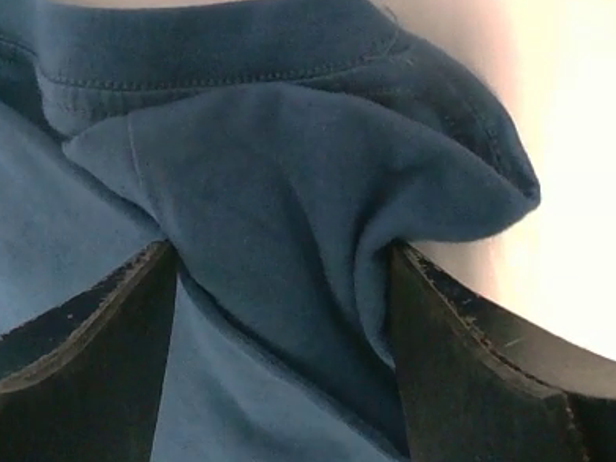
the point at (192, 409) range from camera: 17 centimeters.
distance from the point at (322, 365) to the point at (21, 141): 10 centimeters.
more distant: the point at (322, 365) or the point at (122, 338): The point at (322, 365).
